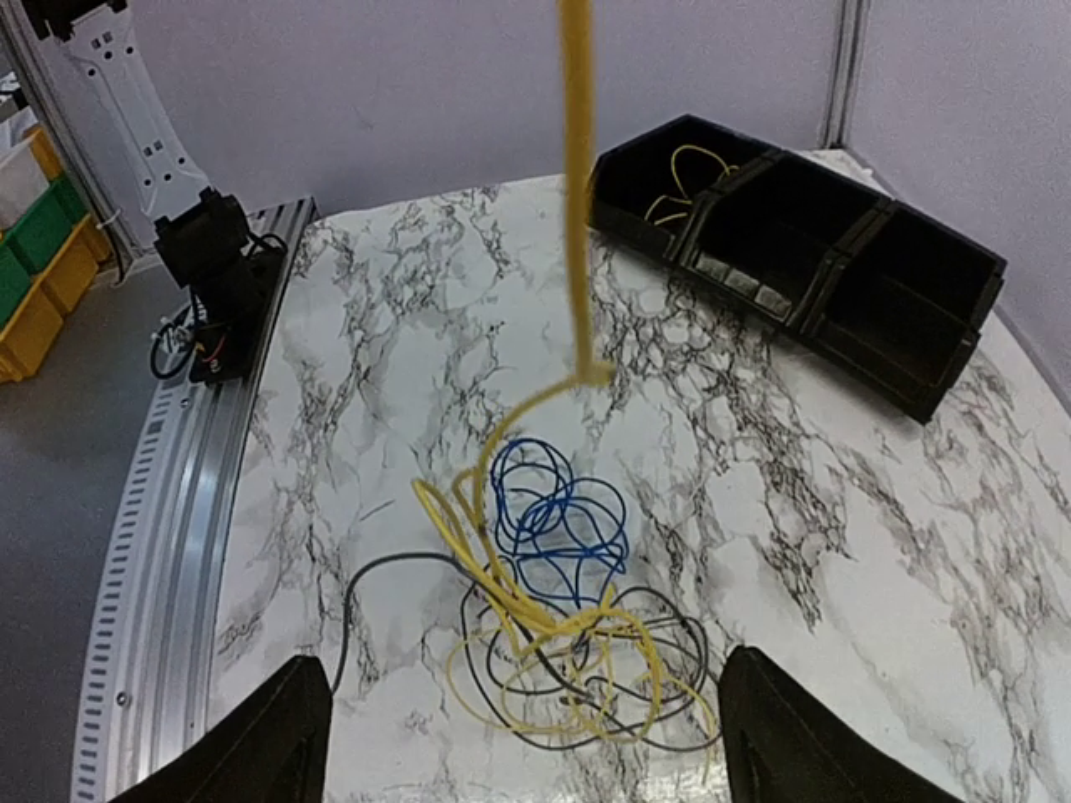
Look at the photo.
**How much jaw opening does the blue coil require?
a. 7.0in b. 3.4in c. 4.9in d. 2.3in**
b. 3.4in

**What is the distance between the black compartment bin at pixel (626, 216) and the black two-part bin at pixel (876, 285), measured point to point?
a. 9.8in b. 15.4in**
a. 9.8in

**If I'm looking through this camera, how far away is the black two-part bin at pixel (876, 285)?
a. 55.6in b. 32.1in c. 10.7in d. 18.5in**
d. 18.5in

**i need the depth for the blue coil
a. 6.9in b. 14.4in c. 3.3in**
b. 14.4in

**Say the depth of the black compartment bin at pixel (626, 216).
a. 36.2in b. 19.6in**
b. 19.6in

